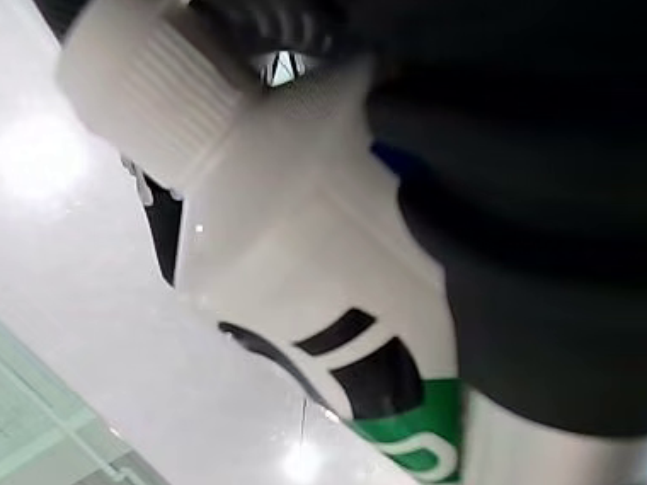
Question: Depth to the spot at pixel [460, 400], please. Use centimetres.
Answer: 7.3

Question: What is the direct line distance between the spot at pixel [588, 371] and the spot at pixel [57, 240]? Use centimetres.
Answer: 97.1

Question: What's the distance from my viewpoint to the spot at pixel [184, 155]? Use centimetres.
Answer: 6.7

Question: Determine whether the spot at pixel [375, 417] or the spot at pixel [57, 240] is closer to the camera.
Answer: spot at pixel [375, 417]

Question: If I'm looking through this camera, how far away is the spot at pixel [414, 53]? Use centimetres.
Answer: 5.5

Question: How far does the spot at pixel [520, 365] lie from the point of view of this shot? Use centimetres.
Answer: 6.4

